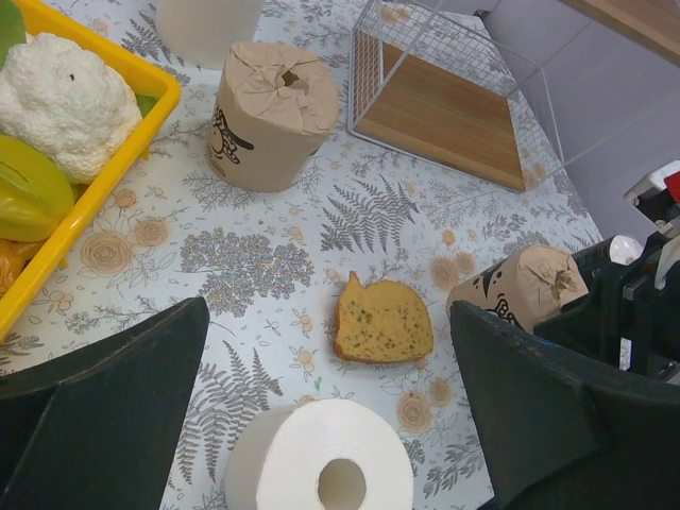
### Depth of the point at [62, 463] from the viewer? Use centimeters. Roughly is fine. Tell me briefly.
From the lens, the point at [62, 463] is about 7 centimeters away.

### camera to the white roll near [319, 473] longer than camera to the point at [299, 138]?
No.

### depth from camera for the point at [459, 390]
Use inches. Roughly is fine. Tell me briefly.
In camera coordinates, the point at [459, 390] has a depth of 18 inches.

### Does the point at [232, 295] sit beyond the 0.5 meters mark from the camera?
No.

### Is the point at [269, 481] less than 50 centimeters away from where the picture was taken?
Yes.

